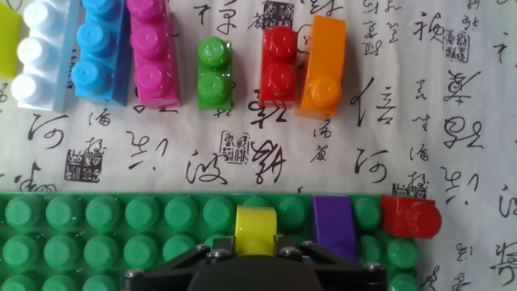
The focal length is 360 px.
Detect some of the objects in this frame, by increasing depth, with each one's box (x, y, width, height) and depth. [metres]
red toy block: [381, 194, 61, 44], 0.286 m
pink toy block: [127, 0, 55, 109], 0.292 m
blue toy block: [72, 0, 60, 107], 0.294 m
green toy block: [0, 193, 312, 98], 0.296 m
purple toy block: [313, 196, 45, 68], 0.296 m
red toy block: [258, 26, 39, 82], 0.303 m
green toy block: [348, 195, 72, 96], 0.309 m
white toy block: [11, 0, 69, 112], 0.313 m
green toy block: [197, 37, 35, 74], 0.314 m

